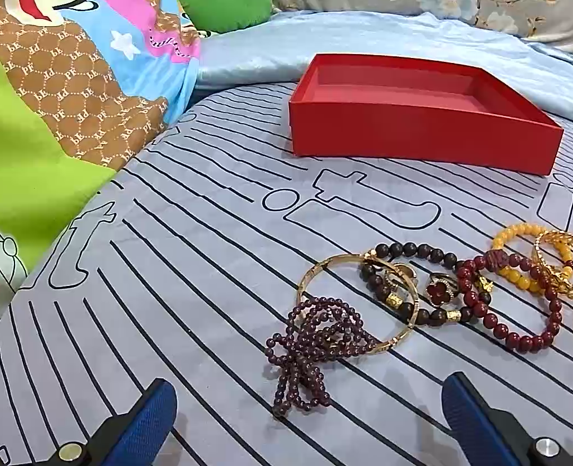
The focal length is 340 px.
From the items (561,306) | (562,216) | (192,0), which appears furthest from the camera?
(192,0)

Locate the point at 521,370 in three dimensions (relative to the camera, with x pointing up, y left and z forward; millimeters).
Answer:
(-61, -110, 123)

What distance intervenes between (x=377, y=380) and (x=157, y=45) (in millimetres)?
645

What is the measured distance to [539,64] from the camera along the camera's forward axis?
648mm

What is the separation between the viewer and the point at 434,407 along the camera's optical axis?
4.63 inches

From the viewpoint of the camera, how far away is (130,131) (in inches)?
14.49

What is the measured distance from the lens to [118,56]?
40.6 centimetres

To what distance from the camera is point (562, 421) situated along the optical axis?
97mm

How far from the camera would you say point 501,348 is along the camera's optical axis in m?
0.134

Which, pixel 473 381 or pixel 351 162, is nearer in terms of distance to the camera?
pixel 473 381

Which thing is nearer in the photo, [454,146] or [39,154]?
[454,146]

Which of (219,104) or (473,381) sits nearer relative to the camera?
(473,381)

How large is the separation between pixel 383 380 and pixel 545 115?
0.956 feet

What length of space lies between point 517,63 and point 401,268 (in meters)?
0.701

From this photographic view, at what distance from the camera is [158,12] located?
60.7 centimetres

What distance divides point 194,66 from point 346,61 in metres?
0.232

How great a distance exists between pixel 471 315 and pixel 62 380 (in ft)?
0.699

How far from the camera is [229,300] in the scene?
0.570 ft

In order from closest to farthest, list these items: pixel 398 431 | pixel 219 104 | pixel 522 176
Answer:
pixel 398 431 → pixel 522 176 → pixel 219 104

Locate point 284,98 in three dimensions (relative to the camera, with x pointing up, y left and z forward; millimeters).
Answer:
(175, 4, 424)

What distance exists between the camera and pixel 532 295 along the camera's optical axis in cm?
15.5

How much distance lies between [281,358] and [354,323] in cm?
3.7

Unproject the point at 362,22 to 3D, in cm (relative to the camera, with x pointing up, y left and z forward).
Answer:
(66.6, -22.2, 90.5)
